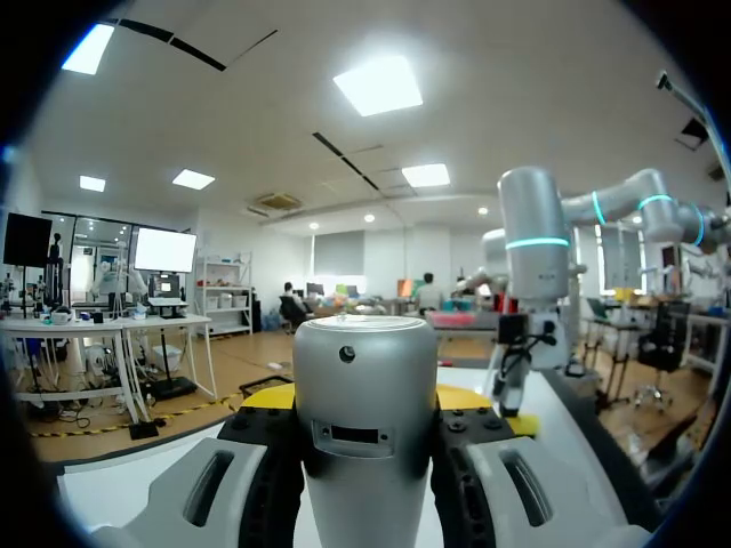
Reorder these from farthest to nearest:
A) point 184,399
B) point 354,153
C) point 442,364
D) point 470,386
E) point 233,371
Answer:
point 354,153 > point 233,371 > point 184,399 > point 442,364 > point 470,386

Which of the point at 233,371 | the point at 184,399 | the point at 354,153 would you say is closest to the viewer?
the point at 184,399

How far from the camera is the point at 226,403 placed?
1.628 meters

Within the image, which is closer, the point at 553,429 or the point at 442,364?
the point at 553,429

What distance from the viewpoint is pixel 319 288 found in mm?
5687

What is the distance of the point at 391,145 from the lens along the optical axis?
249.6 cm

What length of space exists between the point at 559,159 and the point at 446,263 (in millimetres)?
3237

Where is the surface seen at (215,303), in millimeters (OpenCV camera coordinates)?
(-2939, 384, 3882)

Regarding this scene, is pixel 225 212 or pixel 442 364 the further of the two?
pixel 225 212

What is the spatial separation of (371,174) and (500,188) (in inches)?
128.92

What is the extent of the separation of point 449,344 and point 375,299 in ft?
6.279

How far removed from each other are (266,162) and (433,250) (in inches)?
146.60

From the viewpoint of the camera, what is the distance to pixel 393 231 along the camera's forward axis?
17.490ft

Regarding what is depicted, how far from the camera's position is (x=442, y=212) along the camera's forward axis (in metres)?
4.461

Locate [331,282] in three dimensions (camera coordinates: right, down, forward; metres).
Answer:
(-0.934, -0.004, 5.705)

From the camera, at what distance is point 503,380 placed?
0.263 meters

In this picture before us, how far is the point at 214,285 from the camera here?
12.730 feet

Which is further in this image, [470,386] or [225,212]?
[225,212]

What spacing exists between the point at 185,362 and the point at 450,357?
10.354 feet

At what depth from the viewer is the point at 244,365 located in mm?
2656

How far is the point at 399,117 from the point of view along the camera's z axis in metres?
1.958

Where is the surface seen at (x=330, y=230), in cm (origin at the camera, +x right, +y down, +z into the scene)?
(-96.3, -125.5, 561.6)

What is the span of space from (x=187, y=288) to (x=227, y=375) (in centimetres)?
280.5
